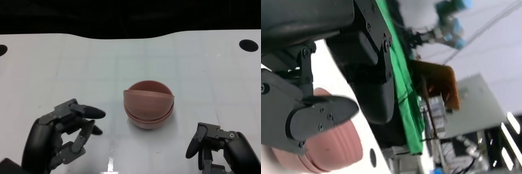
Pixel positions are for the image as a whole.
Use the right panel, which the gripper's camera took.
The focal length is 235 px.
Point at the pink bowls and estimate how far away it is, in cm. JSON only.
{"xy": [329, 150], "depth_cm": 28.2}
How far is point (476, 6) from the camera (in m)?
1.99
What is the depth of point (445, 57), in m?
2.06
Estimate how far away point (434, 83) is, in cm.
120.5
